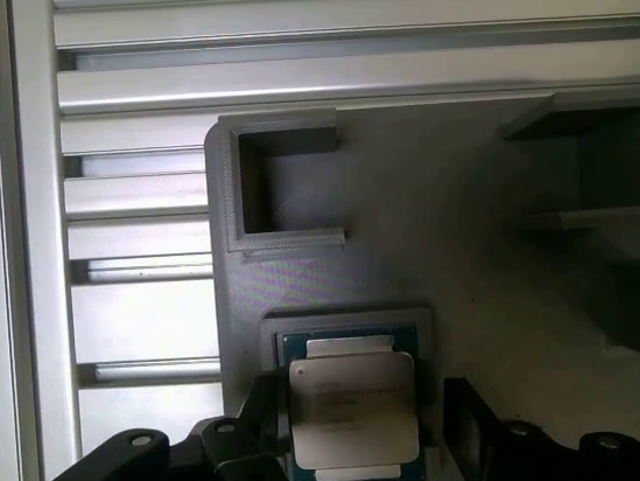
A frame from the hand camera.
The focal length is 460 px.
the grey fixture plate at (431, 253) distance from lens ... 165 millimeters
camera-to-cpu at (350, 409) distance ... 150 millimeters
the spot at (409, 54) distance to camera ... 169 millimeters
camera-to-spot at (468, 122) distance ... 164 millimeters
